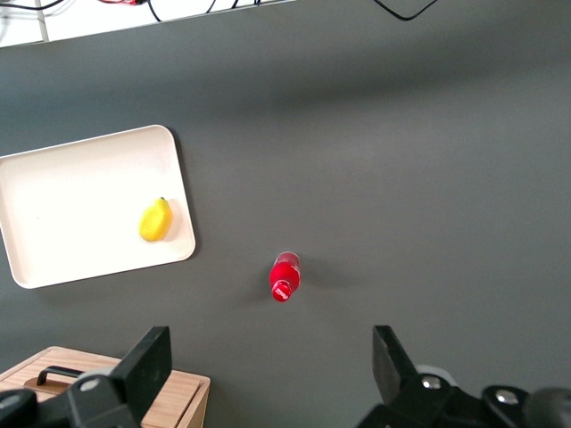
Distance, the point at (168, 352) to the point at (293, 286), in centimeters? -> about 40.2 centimeters
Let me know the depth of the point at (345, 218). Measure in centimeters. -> about 67.0 centimeters
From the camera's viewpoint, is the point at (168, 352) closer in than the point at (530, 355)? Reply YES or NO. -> YES
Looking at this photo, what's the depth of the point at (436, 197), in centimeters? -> about 66.5 centimeters
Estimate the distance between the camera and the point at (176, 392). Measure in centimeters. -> about 62.1 centimeters
